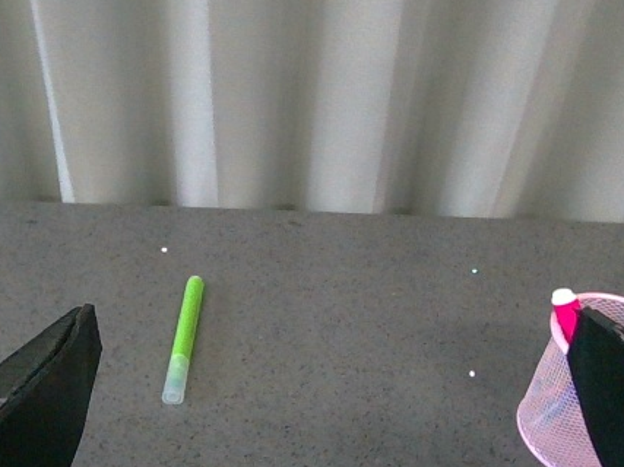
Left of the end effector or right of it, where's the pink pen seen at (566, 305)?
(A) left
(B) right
(B)
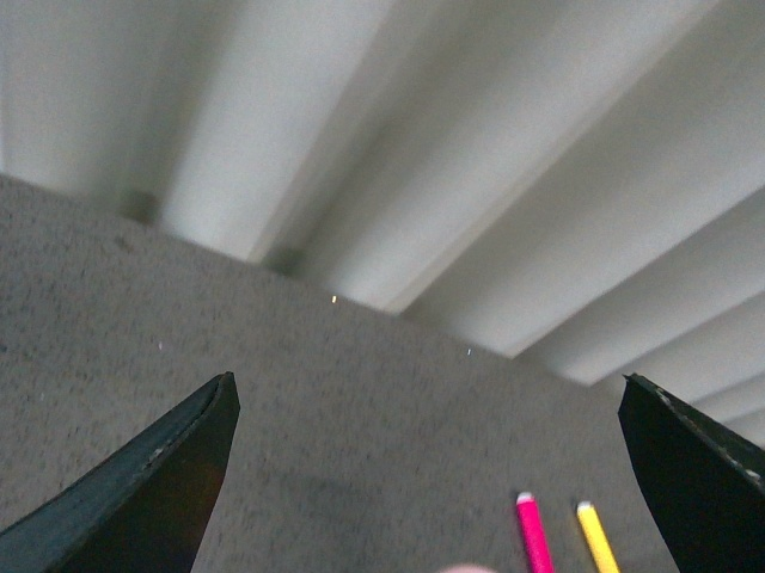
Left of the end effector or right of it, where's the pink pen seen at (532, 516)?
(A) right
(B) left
(A)
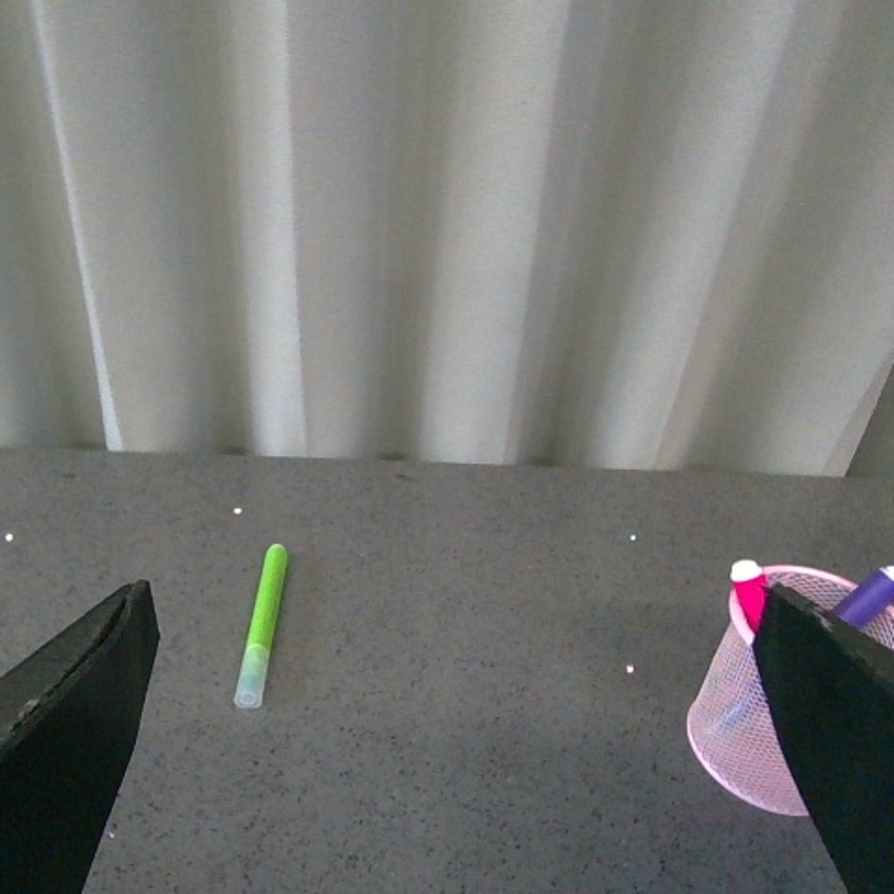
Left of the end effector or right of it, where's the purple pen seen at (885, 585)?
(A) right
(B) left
(A)
